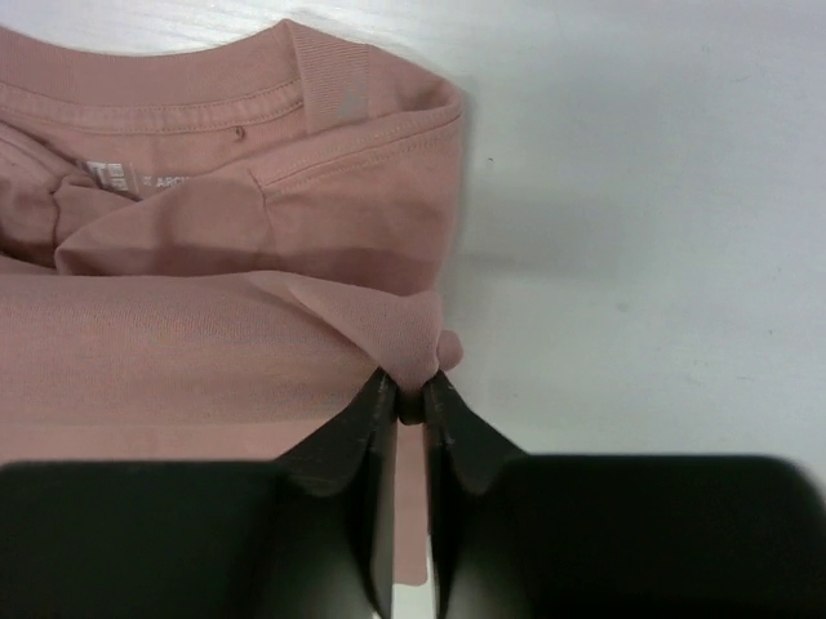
[request] The t-shirt at (227,218): still ahead of the fingertips after they advance 1 inch in the direction they face?
[reply] yes
[request] I'm aiming for the t-shirt at (227,218): left or right from here? Tell me briefly.
[reply] Easy: left.
